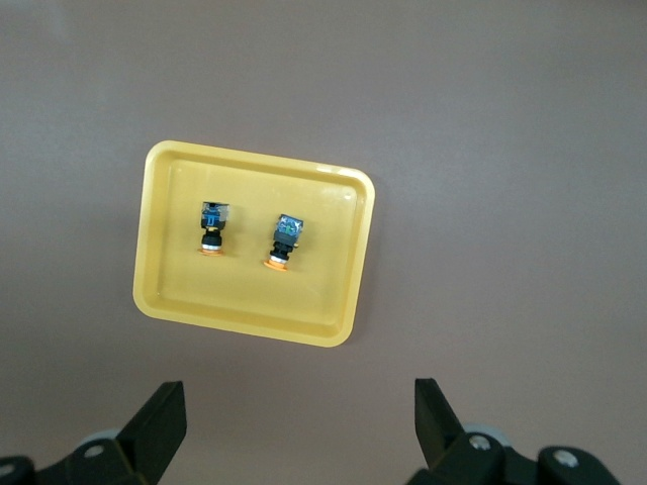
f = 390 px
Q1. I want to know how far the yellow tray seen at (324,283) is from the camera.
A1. roughly 59.7 centimetres

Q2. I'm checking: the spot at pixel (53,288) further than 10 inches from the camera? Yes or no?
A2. yes

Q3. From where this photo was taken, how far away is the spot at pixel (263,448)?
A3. roughly 63.2 centimetres

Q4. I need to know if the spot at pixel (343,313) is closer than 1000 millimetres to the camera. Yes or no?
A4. yes

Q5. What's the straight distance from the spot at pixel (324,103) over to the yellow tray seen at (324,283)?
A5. roughly 26.5 centimetres

